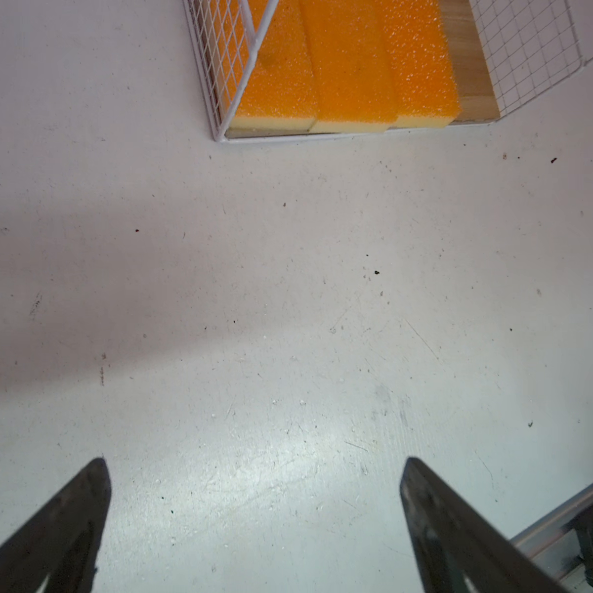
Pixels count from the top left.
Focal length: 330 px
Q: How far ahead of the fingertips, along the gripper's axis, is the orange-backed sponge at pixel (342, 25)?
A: About 10 in along the axis.
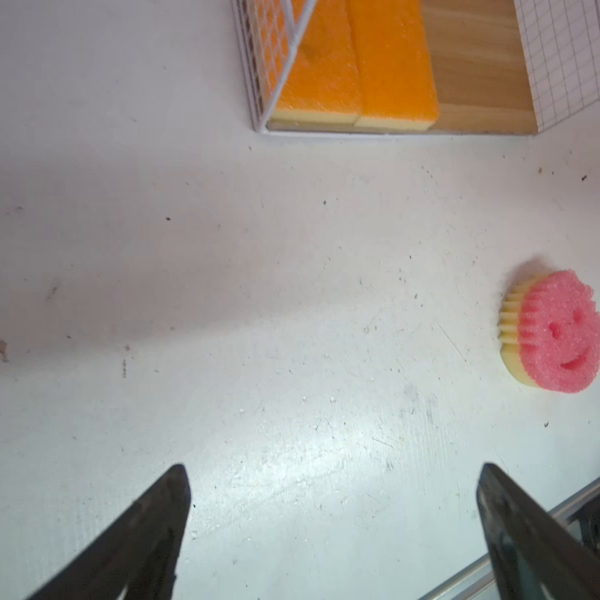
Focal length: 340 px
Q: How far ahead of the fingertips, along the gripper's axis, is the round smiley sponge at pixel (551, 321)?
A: About 8 in along the axis.
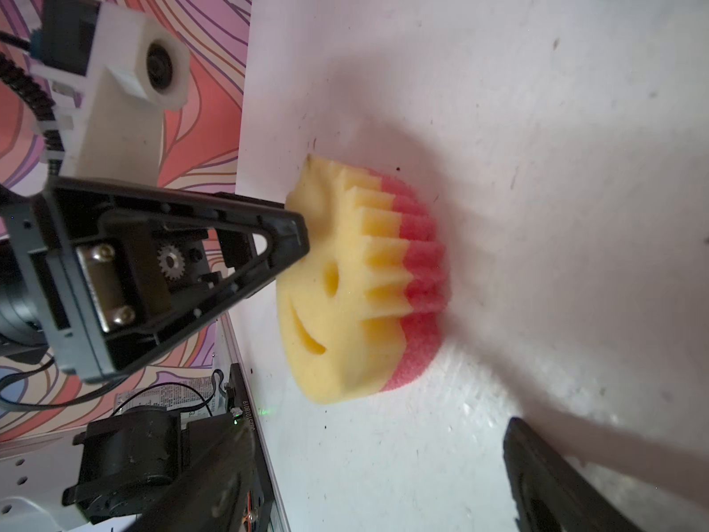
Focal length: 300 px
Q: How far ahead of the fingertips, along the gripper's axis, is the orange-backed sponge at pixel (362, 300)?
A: About 1 in along the axis.
